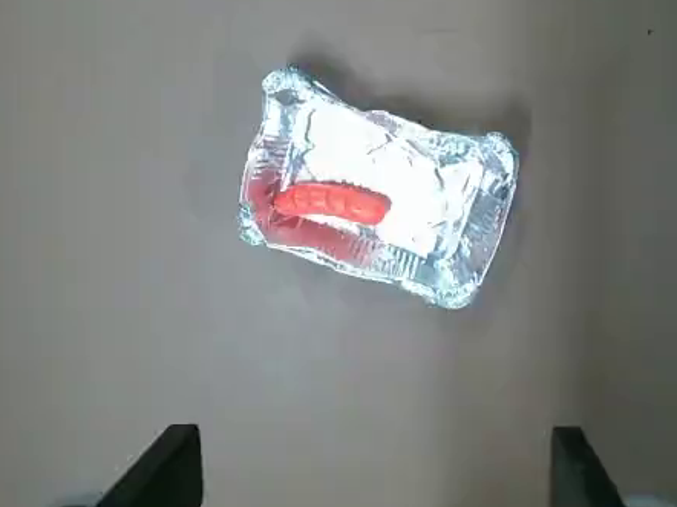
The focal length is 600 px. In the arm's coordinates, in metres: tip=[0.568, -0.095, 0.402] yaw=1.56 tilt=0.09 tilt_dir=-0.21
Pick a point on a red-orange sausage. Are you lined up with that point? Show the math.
Red-orange sausage: at (349, 202)
Where the gripper would land: (417, 205)
Error right in the picture ≈ -0.060 m
Error up in the picture ≈ 0.003 m
Picture right, in the arm's axes = (cos(yaw), sin(yaw)) = (cos(1.56), sin(1.56)) = (0.011, 1.000)
Picture up, in the arm's axes = (-sin(yaw), cos(yaw)) = (-1.000, 0.011)
Move = error right · picture right + error up · picture up = -0.060 · (0.011, 1.000) + 0.003 · (-1.000, 0.011) = (-0.004, -0.060) m
Target = tip + move = (0.568, -0.095) + (-0.004, -0.060) = (0.564, -0.155) m
Length of the move = √((-0.004)² + (-0.060)²) = 0.060 m
Lined up (within 0.02 m)? 0.060 ≥ 0.02, so no
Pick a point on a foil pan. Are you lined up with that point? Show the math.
Foil pan: at (380, 196)
Where the gripper would land: (417, 205)
Error right in the picture ≈ -0.032 m
Error up in the picture ≈ 0.009 m
Picture right, in the arm's axes = (cos(yaw), sin(yaw)) = (cos(1.56), sin(1.56)) = (0.011, 1.000)
Picture up, in the arm's axes = (-sin(yaw), cos(yaw)) = (-1.000, 0.011)
Move = error right · picture right + error up · picture up = -0.032 · (0.011, 1.000) + 0.009 · (-1.000, 0.011) = (-0.009, -0.032) m
Target = tip + move = (0.568, -0.095) + (-0.009, -0.032) = (0.559, -0.127) m
Length of the move = √((-0.009)² + (-0.032)²) = 0.033 m
Lined up (within 0.02 m)? 0.033 ≥ 0.02, so no
